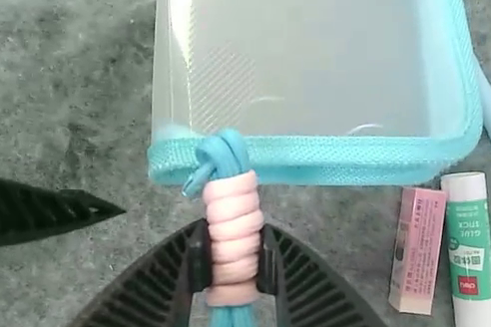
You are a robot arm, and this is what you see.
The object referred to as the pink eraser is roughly 58 millimeters long.
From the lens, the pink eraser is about 211 millimeters away.
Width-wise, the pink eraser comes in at 21 millimeters.
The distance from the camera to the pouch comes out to 217 millimeters.
